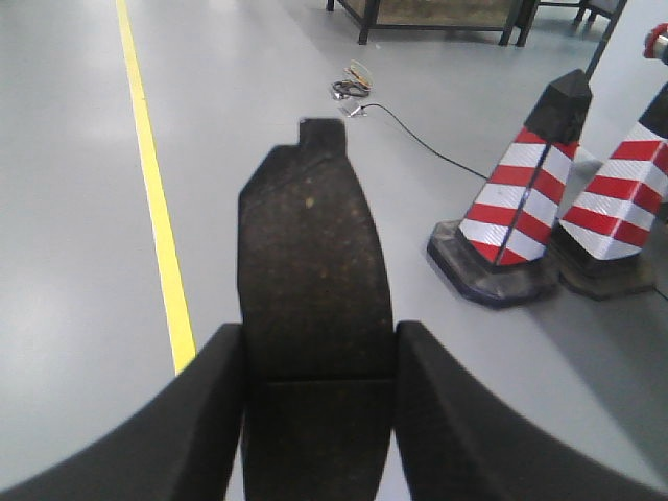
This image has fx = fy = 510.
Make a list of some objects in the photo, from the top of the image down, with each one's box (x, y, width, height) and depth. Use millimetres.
- red white striped bollard: [428, 70, 164, 237]; 1607 mm
- red white striped bollard: [551, 85, 117, 215]; 1709 mm

